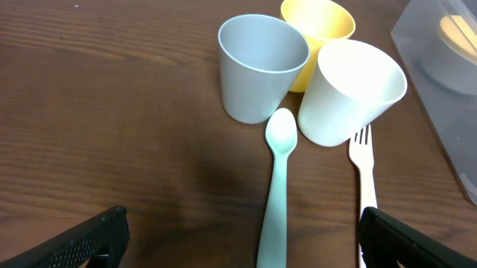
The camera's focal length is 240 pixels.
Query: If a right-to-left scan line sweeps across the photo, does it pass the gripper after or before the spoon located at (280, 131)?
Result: After.
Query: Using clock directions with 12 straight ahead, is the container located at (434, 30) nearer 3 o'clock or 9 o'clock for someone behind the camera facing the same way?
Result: 3 o'clock.
